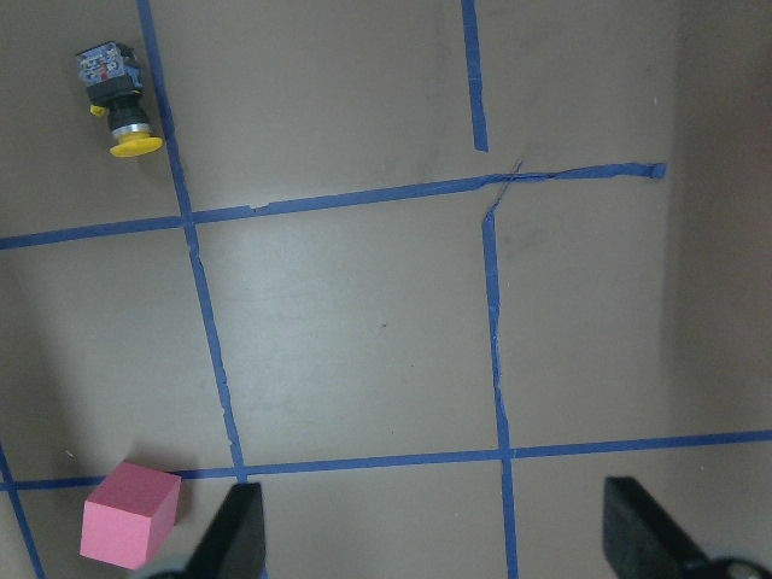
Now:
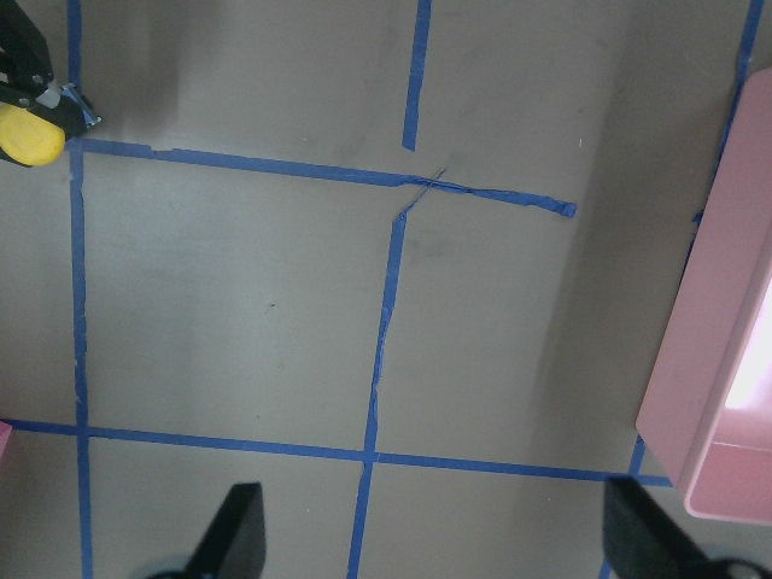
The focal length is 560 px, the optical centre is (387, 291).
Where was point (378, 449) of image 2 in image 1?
[512, 445]
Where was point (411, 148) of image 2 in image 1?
[485, 149]
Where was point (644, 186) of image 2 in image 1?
[735, 127]
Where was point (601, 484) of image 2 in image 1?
[757, 444]
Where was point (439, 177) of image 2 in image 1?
[518, 170]
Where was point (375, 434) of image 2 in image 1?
[507, 431]
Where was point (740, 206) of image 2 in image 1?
out of view
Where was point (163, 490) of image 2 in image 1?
[320, 515]
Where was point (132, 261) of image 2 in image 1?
[253, 311]
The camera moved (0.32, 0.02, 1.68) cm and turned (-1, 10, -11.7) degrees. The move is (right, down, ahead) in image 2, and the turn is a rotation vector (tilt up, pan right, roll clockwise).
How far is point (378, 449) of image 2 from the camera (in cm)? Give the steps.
In image 1: (512, 445)
Lens distortion: small
Without the rotation = (512, 445) rotated by (1, -10, 11.7) degrees = (381, 444)
Disparity in y = 444 − 449 = -5 px, too small to triangulate
Estimated depth ≈ 48.1 cm
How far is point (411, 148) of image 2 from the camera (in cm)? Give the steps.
In image 1: (485, 149)
Lens distortion: small
Without the rotation = (485, 149) rotated by (1, -10, 11.7) degrees = (414, 154)
Disparity in y = 154 − 148 = 6 px, too small to triangulate
Estimated depth ≈ 41.8 cm
